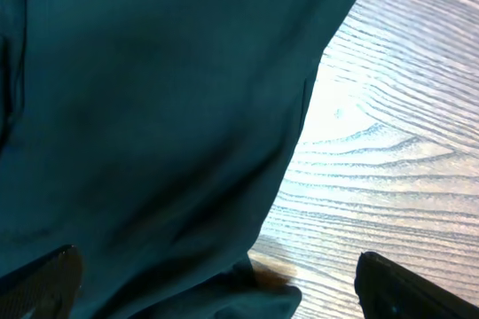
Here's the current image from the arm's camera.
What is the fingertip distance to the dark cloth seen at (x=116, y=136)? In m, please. 0.128 m
